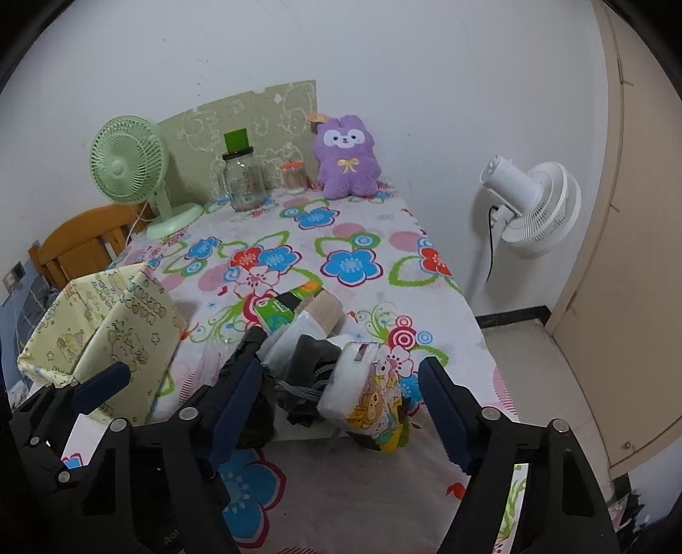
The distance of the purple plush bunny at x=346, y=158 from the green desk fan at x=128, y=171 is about 0.471m.
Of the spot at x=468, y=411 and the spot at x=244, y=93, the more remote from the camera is the spot at x=244, y=93.
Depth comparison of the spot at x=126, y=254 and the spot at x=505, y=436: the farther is the spot at x=126, y=254.
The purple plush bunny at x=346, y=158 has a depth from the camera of 0.501m.
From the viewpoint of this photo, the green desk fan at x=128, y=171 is 0.368m away.
